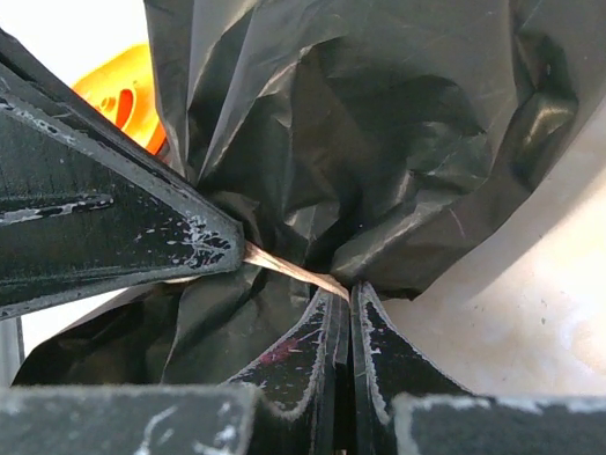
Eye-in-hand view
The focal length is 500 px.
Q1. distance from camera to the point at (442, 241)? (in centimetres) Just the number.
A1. 13.6

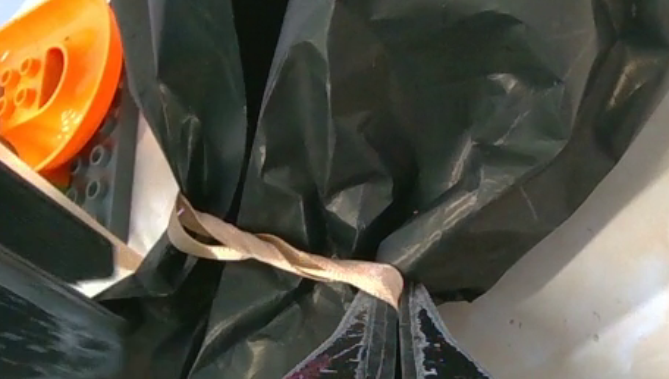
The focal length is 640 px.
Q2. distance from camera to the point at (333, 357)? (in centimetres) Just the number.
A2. 9.7

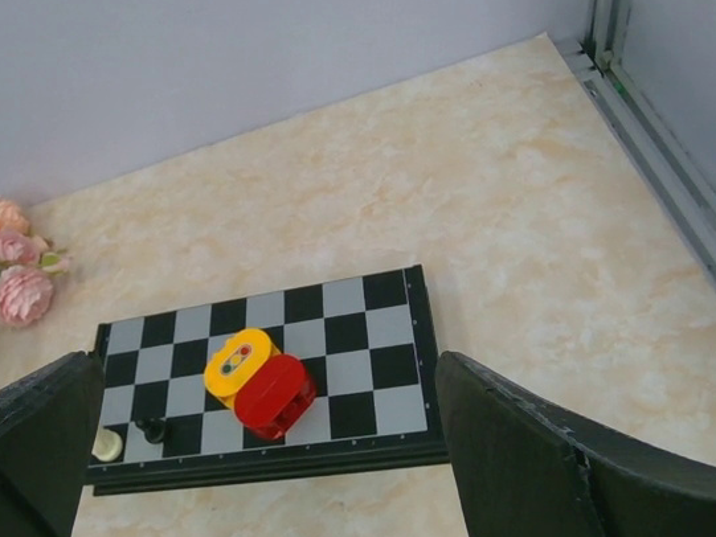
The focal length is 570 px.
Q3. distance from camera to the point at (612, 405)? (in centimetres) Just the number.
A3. 44.2

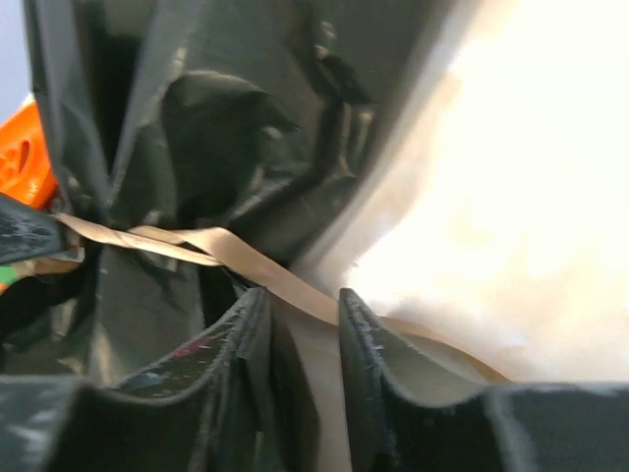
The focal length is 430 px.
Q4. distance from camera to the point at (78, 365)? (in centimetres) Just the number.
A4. 17.2

